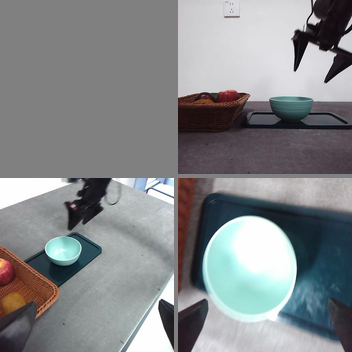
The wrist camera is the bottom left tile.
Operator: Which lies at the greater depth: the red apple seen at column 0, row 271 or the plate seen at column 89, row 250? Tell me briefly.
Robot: The plate, by depth.
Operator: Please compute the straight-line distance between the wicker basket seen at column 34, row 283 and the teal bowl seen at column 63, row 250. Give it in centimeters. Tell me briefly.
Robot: Close to 18.3 cm.
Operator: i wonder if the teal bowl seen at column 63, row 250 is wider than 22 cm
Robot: No.
